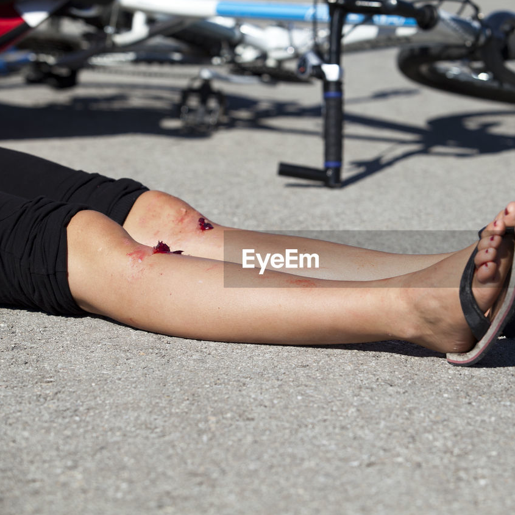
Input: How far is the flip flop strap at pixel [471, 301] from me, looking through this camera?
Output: 1.18 m.
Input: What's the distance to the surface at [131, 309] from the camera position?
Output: 1.31 m.
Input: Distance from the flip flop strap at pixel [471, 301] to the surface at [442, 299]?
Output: 0.04 m.
